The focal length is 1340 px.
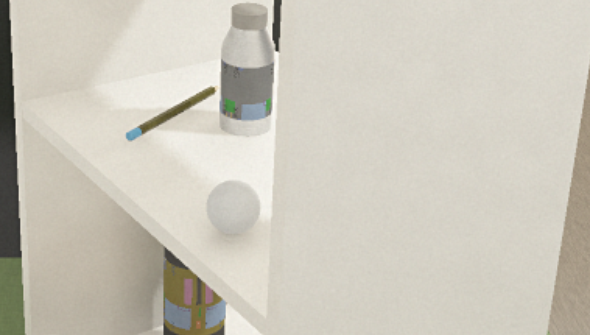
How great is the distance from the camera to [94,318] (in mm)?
1314

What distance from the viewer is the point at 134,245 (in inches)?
51.39

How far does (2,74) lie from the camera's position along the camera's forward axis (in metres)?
1.589

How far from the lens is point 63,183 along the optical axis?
1.226 meters

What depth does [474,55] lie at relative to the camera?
87.6cm

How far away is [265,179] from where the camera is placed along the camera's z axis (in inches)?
41.76

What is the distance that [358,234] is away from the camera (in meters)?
0.884

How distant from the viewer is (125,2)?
1184 mm
